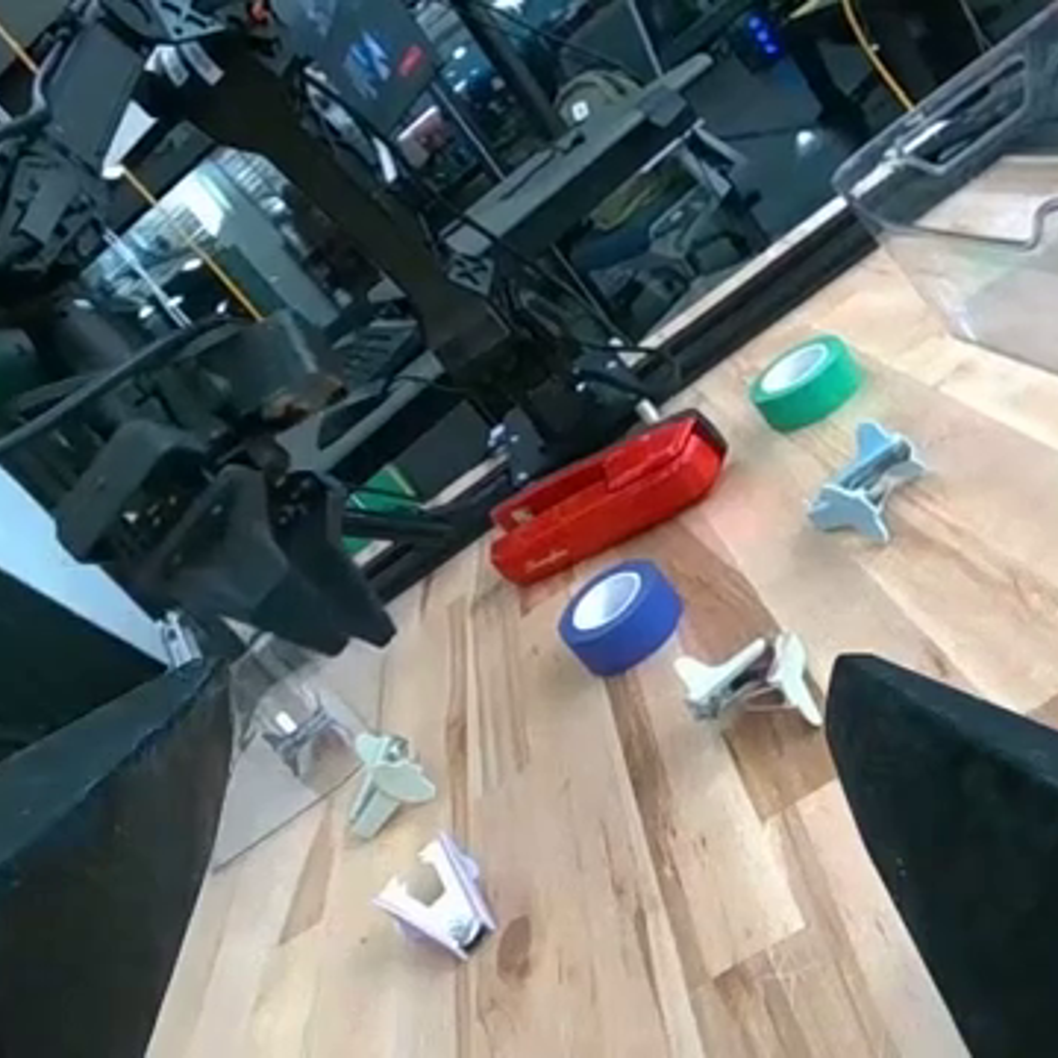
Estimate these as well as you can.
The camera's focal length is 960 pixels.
Distance of the red stapler at (x=636, y=483) from the lens? [centimetres] Number only.
Answer:
58.3
What's the span of the red stapler at (x=636, y=483) along its longest direction? [centimetres] Number only.
Answer:
17.0
Looking at the picture, what's the actual width of the green tape roll at (x=806, y=383)? [centimetres] Number only.
Answer:
5.9
